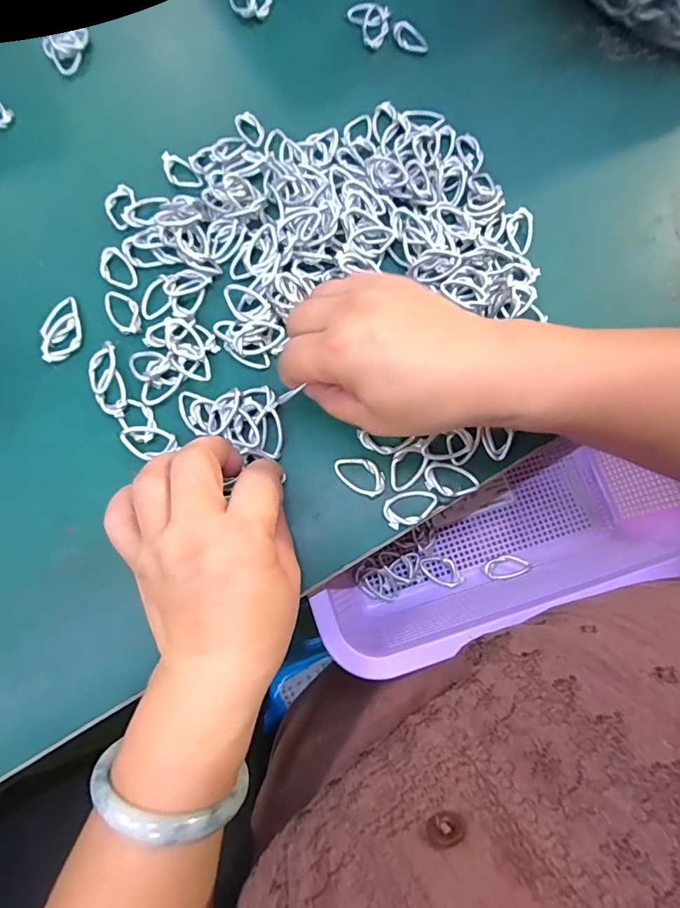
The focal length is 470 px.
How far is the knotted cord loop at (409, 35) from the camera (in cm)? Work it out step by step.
Opposite edges: (393, 22), (422, 55)
Real size: about 3.3 cm
Size in pixels = sqrt((422 - 393)^2 + (55 - 22)^2) = 44 px
Distance = focal length * real size / size in pixels = 470 * 3.3 / 44 = 35.2 cm
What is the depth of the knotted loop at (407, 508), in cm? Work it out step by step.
Opposite edges: (383, 516), (438, 501)
Real size: about 3.2 cm
Size in pixels = sqrt((438 - 383)^2 + (516 - 501)^2) = 57 px
Distance = focal length * real size / size in pixels = 470 * 3.2 / 57 = 26.4 cm
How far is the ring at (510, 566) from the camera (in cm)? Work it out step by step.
Opposite edges: (483, 572), (528, 562)
Real size: about 3.5 cm
Size in pixels = sqrt((528 - 483)^2 + (572 - 562)^2) = 46 px
Distance = focal length * real size / size in pixels = 470 * 3.5 / 46 = 35.8 cm
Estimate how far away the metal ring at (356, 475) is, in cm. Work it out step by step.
Opposite edges: (336, 460), (381, 494)
Real size: about 3.3 cm
Size in pixels = sqrt((381 - 336)^2 + (494 - 460)^2) = 56 px
Distance = focal length * real size / size in pixels = 470 * 3.3 / 56 = 27.7 cm
